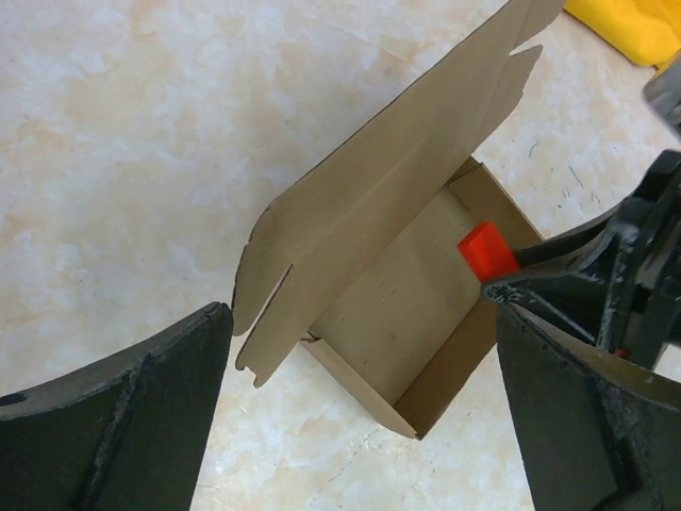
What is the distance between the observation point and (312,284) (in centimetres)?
23.4

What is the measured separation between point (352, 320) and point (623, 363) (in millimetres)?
252

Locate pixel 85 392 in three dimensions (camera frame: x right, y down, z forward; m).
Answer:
(-0.043, 0.023, 0.080)

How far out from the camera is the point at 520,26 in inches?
8.79

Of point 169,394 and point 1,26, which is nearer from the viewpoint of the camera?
point 169,394

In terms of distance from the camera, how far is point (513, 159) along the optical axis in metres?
0.41

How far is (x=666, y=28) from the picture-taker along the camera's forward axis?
45.4 cm

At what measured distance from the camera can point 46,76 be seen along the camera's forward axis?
299 millimetres

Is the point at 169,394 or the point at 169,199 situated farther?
the point at 169,199

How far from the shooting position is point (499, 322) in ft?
0.47

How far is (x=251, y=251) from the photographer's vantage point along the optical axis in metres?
0.16

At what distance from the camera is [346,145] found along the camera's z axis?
6.58 inches

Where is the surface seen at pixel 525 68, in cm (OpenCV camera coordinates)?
(11.6, -11.8, 28.3)

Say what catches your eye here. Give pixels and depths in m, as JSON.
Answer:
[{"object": "lid", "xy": [382, 181], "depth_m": 0.218}]

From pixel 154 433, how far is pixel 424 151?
0.19 meters

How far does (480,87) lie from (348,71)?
0.16 m

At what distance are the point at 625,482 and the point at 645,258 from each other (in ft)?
0.44
